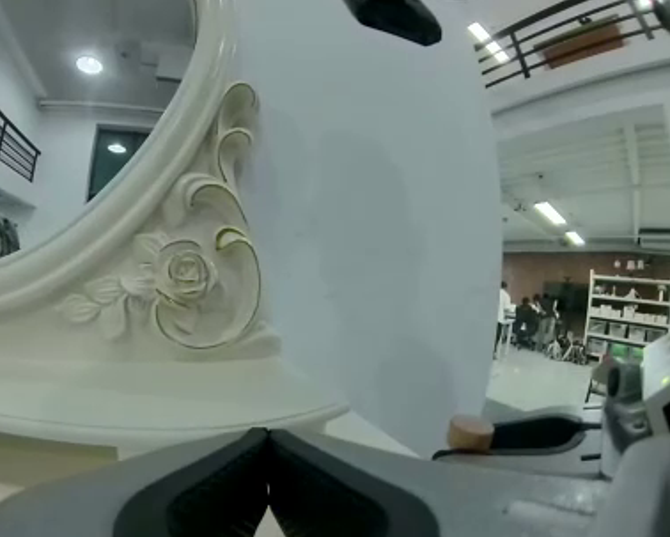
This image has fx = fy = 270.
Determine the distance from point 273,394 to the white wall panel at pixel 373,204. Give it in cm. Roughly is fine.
The distance is about 34 cm.
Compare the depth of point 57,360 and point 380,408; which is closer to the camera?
Point 57,360, it seems.
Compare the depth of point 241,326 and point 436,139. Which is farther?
Point 436,139 is further.
